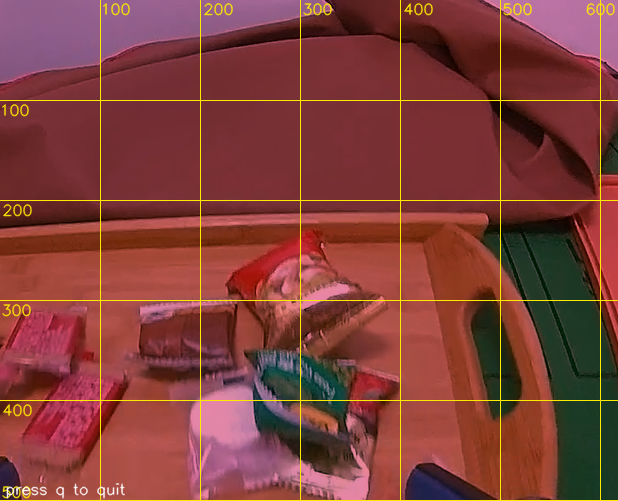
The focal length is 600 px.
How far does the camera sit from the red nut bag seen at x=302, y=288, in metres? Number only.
0.288
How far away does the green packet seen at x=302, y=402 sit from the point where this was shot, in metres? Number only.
0.224
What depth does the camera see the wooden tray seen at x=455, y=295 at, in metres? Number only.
0.324
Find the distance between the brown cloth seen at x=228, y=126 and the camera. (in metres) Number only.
0.443
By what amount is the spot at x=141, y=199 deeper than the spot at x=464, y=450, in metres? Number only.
0.156
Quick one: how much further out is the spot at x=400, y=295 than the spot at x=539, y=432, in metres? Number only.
0.119
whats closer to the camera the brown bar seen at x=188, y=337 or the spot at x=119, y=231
brown bar seen at x=188, y=337
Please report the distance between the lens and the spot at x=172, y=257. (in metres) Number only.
0.379
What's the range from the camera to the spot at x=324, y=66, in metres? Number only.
0.497
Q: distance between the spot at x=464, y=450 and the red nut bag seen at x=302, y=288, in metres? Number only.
0.107
